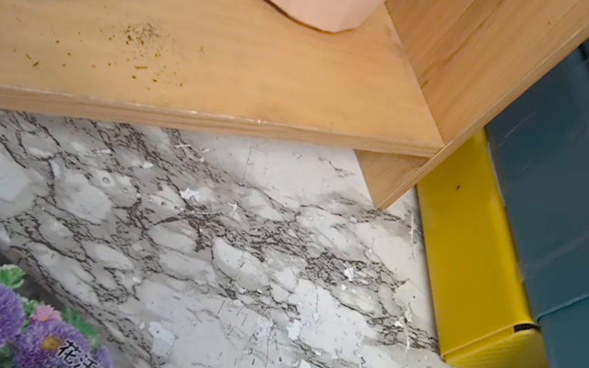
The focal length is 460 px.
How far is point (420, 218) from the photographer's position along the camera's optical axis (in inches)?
15.59

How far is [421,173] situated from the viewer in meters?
0.34

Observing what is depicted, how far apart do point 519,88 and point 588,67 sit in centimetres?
5.1

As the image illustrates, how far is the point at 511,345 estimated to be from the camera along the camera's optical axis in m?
0.28

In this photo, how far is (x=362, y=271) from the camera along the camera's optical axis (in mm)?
329

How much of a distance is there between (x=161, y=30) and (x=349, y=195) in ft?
0.60

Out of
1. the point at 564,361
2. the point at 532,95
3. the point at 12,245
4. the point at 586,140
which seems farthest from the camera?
the point at 532,95

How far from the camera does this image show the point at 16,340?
184 millimetres

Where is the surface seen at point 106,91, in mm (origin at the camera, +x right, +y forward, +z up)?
(-79, 202, 35)

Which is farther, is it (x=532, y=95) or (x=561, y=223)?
(x=532, y=95)

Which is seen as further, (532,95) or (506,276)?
(532,95)

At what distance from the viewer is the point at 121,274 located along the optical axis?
0.24 m

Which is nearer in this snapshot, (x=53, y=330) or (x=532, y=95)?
(x=53, y=330)

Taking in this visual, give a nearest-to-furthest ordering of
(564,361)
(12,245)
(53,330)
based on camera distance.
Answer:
(53,330), (12,245), (564,361)

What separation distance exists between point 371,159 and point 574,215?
153mm

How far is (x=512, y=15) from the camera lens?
0.949ft

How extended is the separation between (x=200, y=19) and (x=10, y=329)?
0.17 meters

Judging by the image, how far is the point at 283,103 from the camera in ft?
0.85

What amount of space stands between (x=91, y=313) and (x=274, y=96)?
0.14 metres

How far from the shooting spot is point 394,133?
0.30 m

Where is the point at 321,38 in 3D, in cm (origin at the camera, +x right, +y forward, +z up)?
(1.7, 30.8, 8.3)

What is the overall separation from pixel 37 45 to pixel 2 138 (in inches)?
2.99

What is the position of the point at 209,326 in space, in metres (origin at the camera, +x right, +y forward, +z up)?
(-0.047, 0.247, -0.074)
